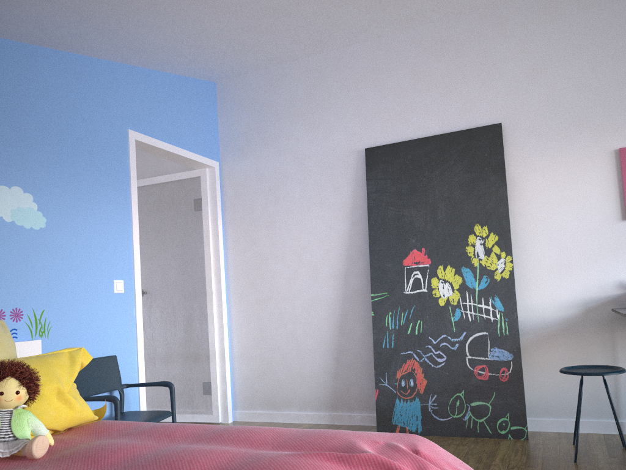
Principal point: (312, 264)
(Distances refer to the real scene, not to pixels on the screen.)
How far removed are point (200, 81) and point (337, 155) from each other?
1.31 m

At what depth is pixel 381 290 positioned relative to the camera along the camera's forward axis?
12.4 feet

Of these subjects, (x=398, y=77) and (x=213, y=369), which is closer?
(x=398, y=77)

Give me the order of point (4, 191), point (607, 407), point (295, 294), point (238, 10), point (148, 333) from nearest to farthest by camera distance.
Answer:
point (4, 191) → point (238, 10) → point (607, 407) → point (295, 294) → point (148, 333)

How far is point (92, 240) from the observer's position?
322 centimetres

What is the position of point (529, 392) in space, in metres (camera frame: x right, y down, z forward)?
(1.39, 0.82, 3.48)

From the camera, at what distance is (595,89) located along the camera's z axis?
3.39 metres

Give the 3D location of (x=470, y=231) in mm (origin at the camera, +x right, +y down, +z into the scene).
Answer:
(1039, -219, 3574)

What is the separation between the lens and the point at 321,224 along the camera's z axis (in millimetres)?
4140

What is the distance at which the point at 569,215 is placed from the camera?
11.2 feet

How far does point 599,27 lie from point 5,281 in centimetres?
375

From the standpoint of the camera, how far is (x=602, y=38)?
11.1 feet

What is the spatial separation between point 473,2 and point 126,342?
3.11 m

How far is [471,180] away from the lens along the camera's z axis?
11.9 feet

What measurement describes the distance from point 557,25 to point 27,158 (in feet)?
10.9

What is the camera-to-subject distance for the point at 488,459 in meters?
2.92

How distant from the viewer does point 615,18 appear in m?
3.36

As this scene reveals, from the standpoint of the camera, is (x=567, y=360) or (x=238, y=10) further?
(x=567, y=360)

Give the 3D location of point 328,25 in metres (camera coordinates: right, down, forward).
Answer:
(0.10, -1.54, 3.49)

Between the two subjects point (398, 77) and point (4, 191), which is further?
point (398, 77)

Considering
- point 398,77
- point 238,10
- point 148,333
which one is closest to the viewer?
point 238,10

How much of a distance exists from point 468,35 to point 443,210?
122 cm

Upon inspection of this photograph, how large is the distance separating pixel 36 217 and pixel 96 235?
412 millimetres
